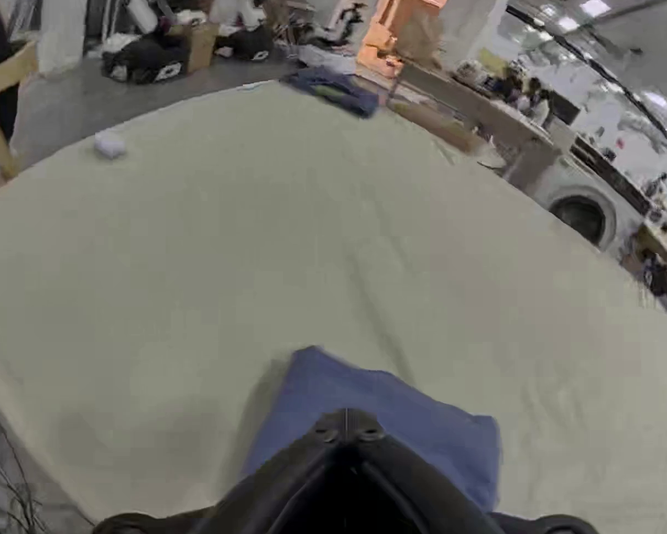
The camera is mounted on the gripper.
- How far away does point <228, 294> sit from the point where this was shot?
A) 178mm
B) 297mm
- B)
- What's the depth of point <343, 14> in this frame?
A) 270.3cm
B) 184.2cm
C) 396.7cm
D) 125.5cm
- A)
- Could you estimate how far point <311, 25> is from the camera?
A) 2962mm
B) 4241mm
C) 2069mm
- A)
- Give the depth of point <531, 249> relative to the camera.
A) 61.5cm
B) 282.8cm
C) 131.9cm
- A)
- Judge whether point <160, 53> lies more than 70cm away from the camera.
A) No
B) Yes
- B)
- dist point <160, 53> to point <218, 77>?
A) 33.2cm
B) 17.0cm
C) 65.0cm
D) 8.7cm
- C)
